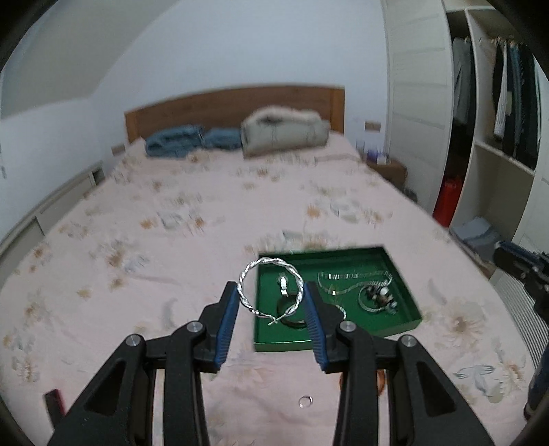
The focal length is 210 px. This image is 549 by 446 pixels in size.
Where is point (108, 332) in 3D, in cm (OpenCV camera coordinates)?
(-33.7, 20.9, 29.7)

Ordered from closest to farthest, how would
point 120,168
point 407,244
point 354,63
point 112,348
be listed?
point 112,348
point 407,244
point 120,168
point 354,63

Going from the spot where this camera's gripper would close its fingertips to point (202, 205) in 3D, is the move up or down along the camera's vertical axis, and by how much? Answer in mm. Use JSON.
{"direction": "up", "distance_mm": 129}

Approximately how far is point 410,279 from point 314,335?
43.5cm

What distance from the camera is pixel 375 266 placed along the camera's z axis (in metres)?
0.45

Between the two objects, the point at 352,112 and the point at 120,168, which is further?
the point at 352,112

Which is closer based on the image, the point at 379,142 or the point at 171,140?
the point at 171,140

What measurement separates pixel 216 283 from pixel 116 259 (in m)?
0.35

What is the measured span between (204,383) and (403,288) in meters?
0.41

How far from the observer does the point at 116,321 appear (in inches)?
12.74

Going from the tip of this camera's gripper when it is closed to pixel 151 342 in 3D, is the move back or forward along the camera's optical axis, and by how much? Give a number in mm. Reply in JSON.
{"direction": "back", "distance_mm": 63}

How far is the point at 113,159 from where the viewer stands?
1566 millimetres

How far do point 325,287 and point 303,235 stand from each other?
183 mm

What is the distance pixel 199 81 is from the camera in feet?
4.24

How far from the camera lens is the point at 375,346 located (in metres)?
0.07

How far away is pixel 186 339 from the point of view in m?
0.07

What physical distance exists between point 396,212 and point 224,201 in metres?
0.62

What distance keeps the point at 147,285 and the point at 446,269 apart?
2.428 feet

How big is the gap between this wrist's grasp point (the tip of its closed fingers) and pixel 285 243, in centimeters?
40.4

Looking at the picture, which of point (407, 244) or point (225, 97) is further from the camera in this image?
point (225, 97)

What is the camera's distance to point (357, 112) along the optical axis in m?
1.52

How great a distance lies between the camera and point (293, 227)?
59.6 cm

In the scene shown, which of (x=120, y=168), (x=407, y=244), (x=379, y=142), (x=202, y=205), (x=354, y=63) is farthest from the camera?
(x=379, y=142)

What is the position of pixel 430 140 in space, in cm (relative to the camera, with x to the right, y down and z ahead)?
(113.6, -65.1, 109.1)

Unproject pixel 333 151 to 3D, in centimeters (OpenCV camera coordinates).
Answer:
(37.4, -49.1, 119.8)

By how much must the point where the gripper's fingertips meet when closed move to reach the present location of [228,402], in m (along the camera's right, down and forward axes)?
(-0.064, 0.214, 0.095)

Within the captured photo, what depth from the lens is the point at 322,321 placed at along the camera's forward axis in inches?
3.31
